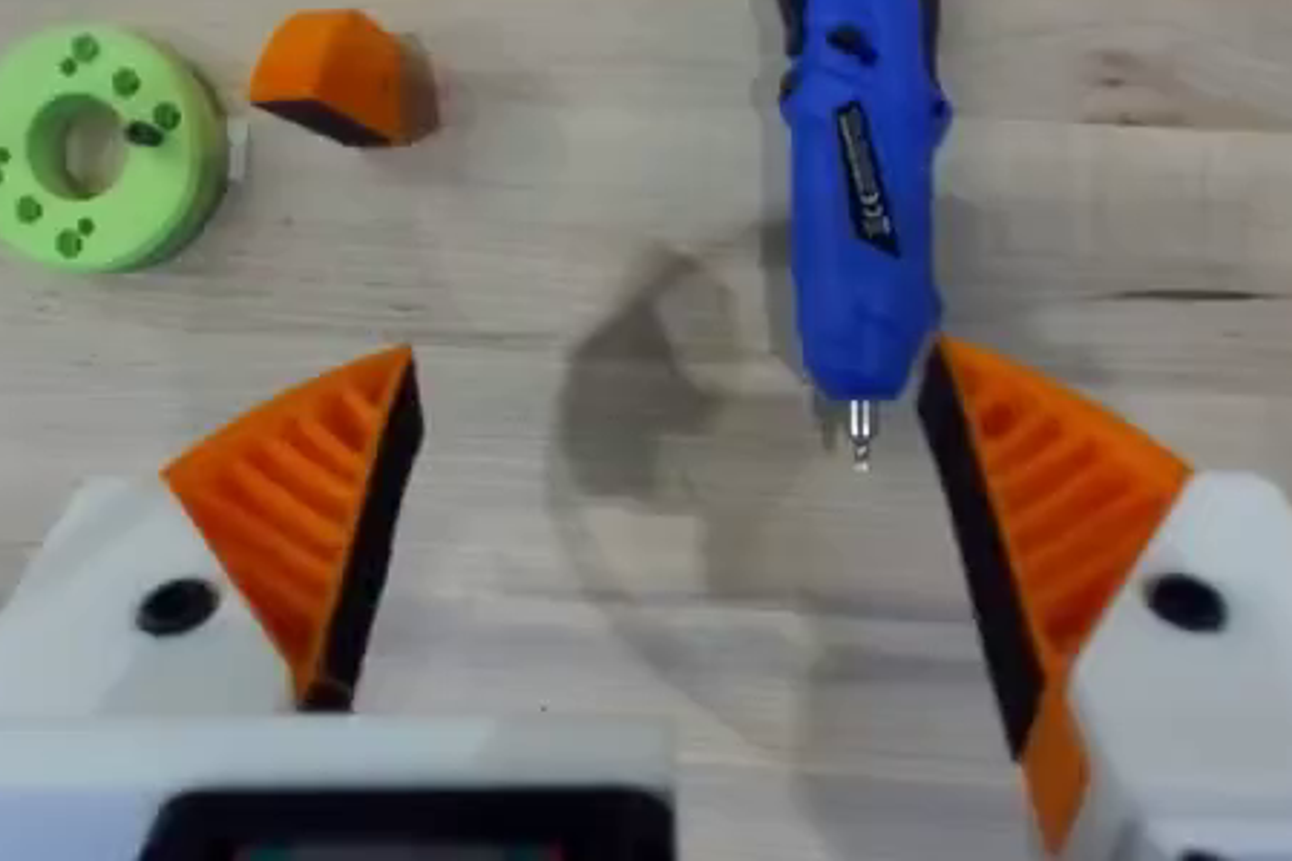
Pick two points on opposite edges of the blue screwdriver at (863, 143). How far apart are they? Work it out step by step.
True span ≈ 4.9 cm
Opposite edges: (792, 149), (942, 138)
Span in pixels = √((942 − 792)² + (149 − 138)²) = 150 px
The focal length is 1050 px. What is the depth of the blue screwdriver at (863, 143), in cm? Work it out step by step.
Depth = focal length × true span ÷ span in pixels = 1050 × 4.9 ÷ 150 = 34.3 cm
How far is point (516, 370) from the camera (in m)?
0.386
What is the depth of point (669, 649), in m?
0.385
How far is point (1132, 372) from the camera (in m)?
0.373
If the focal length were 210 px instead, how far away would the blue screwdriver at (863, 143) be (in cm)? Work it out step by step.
Depth = focal length × true span ÷ span in pixels = 210 × 4.9 ÷ 150 = 6.9 cm
